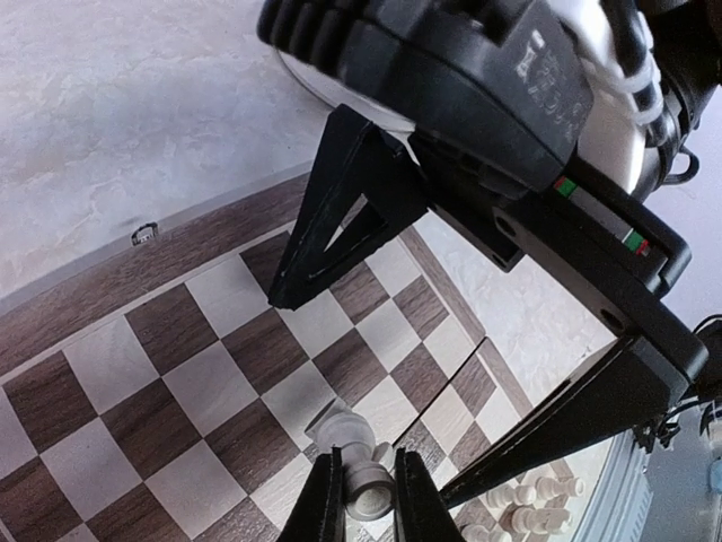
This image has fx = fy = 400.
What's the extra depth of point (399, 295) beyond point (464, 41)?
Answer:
Approximately 18.9 cm.
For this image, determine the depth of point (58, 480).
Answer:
Approximately 10.2 cm.
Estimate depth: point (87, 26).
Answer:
Approximately 20.5 cm.
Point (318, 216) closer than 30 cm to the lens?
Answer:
Yes.
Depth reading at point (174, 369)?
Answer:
Approximately 14.5 cm.
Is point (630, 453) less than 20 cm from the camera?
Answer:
No.
